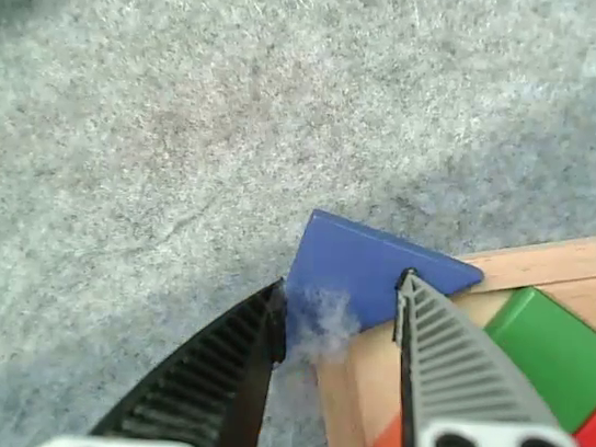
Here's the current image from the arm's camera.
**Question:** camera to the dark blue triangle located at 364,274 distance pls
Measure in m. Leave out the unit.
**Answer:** 0.126

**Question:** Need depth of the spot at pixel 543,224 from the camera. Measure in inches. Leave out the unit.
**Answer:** 5.3

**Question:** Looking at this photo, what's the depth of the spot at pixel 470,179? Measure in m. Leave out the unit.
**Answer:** 0.136

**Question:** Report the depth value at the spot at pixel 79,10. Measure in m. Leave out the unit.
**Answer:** 0.143

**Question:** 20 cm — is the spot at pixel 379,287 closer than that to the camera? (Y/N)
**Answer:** Y

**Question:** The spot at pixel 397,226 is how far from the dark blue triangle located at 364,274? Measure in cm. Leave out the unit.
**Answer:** 2.2

